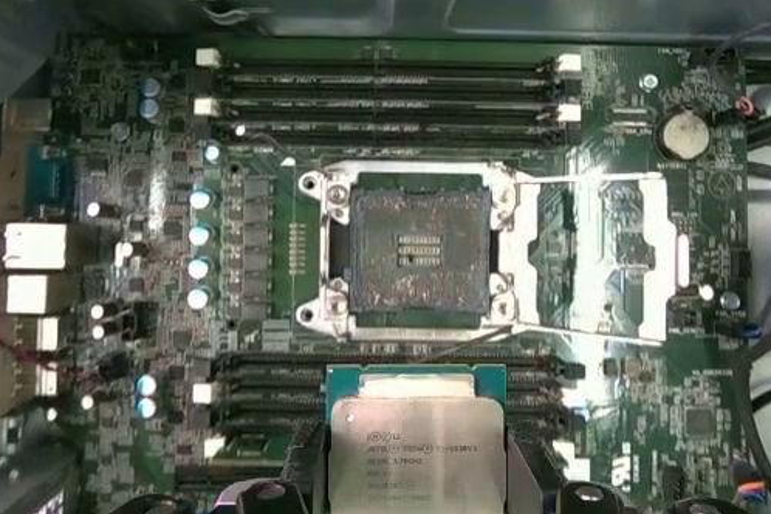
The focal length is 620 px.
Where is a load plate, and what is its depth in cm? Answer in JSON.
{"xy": [593, 251], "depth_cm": 26.5}
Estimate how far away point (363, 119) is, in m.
0.264
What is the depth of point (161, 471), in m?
0.259
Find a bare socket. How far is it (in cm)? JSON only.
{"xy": [418, 248], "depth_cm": 26.0}
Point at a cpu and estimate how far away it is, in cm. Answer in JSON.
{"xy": [414, 460], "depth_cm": 15.1}
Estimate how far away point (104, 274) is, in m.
0.262
